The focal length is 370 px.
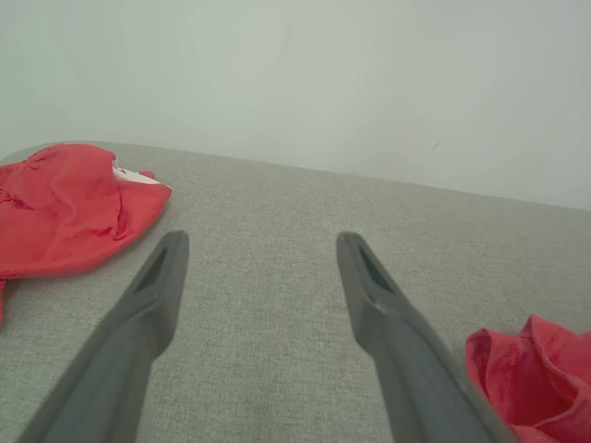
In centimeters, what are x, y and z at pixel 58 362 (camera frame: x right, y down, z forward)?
(-12.8, 7.7, 18.1)

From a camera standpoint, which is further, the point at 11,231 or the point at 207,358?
the point at 11,231

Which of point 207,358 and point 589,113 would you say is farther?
point 589,113

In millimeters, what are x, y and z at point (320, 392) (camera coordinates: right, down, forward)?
(13, 91, 196)

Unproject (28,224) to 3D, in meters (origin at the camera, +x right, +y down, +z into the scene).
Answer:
(-0.185, 0.002, 0.233)

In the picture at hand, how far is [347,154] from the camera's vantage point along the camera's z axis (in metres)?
0.634

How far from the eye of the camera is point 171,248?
0.091 metres

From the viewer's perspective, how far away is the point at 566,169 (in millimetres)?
657

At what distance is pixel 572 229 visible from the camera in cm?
41.3

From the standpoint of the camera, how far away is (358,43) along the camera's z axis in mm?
552

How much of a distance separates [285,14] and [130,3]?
22.5 cm

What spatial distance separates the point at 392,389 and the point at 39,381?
186 millimetres

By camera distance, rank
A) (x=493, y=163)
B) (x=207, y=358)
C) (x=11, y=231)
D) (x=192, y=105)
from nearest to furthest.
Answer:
1. (x=207, y=358)
2. (x=11, y=231)
3. (x=192, y=105)
4. (x=493, y=163)

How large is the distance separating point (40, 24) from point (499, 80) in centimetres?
69.9

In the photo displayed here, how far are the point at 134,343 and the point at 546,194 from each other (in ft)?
2.517

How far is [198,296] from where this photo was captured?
0.234 m

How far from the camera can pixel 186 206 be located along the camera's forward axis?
32.2 cm

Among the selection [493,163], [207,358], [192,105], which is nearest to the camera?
[207,358]

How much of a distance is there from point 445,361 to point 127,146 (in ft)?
1.569

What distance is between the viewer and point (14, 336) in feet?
0.618

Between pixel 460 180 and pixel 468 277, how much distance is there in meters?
0.410

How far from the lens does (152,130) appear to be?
0.601 m

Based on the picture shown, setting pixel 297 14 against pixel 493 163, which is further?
pixel 493 163
